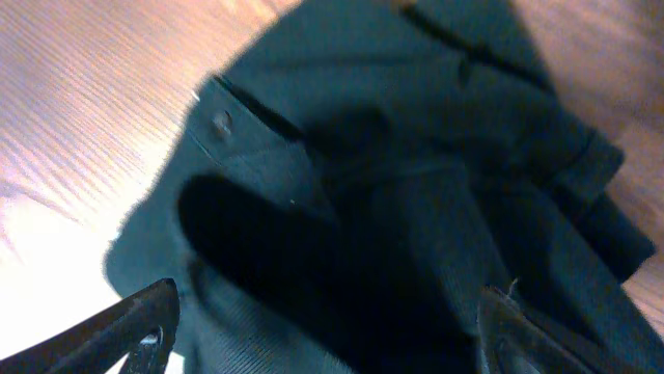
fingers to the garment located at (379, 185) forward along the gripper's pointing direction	4.4 cm
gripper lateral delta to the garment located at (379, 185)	right: 1.9 cm
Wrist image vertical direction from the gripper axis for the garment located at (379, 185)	up
